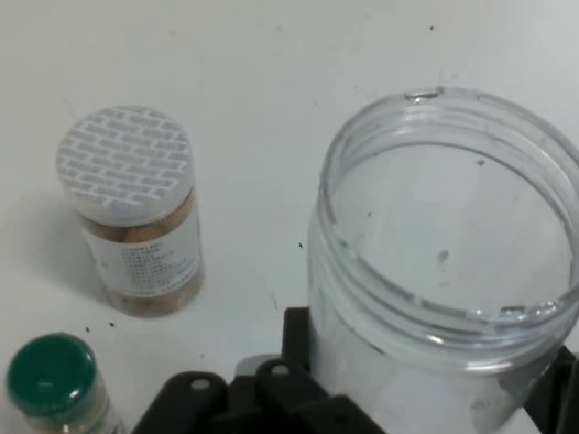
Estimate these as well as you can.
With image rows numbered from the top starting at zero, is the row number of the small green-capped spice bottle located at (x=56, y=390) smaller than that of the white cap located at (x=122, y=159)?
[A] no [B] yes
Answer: [A] no
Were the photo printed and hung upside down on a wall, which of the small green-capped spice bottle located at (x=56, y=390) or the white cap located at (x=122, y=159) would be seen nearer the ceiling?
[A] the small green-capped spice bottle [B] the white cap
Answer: [A] the small green-capped spice bottle
